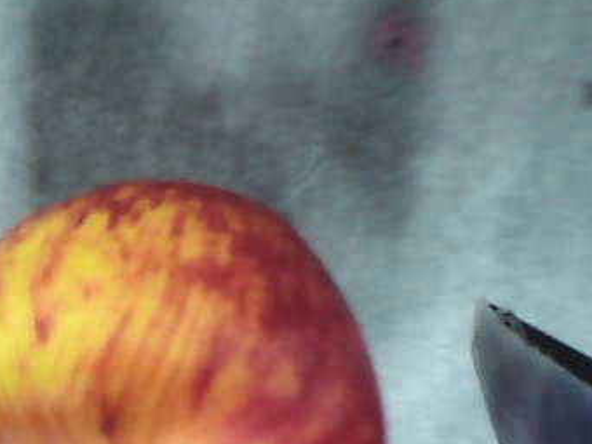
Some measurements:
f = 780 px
What's the z-distance of the point at (x=343, y=230) from the camera?
a. 104 mm
b. 68 mm
c. 157 mm
c
Which has the larger depth value, the point at (x=18, y=93) or the point at (x=251, y=242)?
a. the point at (x=251, y=242)
b. the point at (x=18, y=93)
b
If you measured straight from the point at (x=418, y=242) to the point at (x=18, y=93) with a ruler, what would you get?
a. 84 mm
b. 43 mm
a
